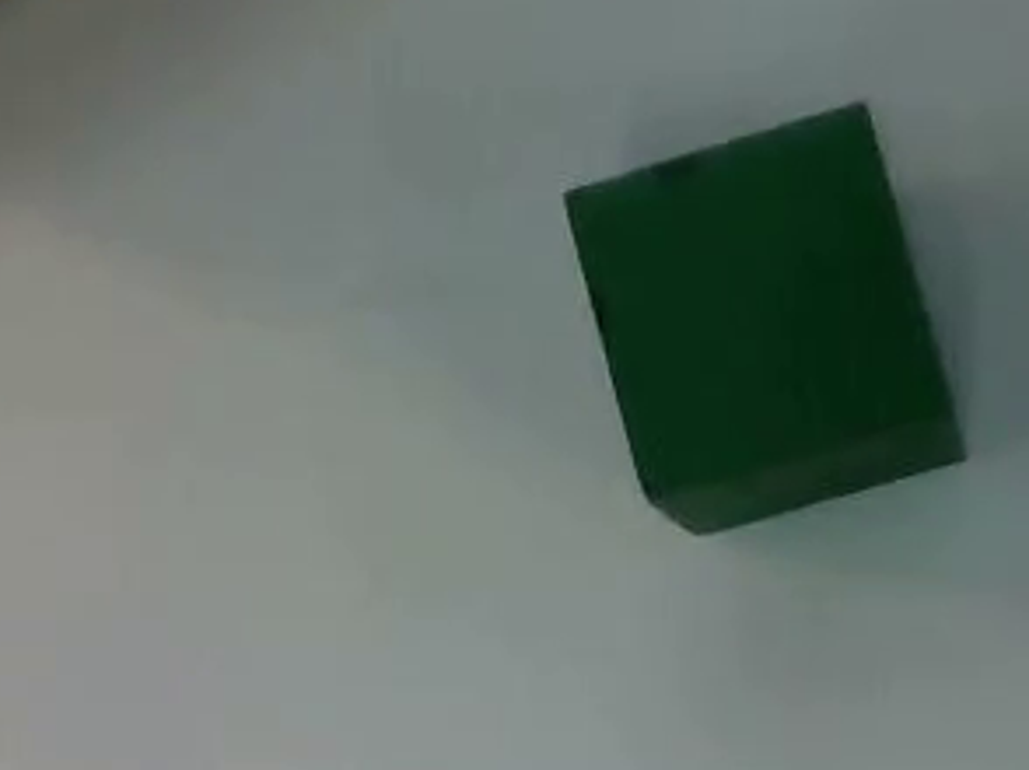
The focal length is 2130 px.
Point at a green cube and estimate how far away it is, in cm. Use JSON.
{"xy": [764, 327], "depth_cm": 32.2}
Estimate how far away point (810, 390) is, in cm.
32.0
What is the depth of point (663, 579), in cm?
37.1
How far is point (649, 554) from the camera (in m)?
0.372
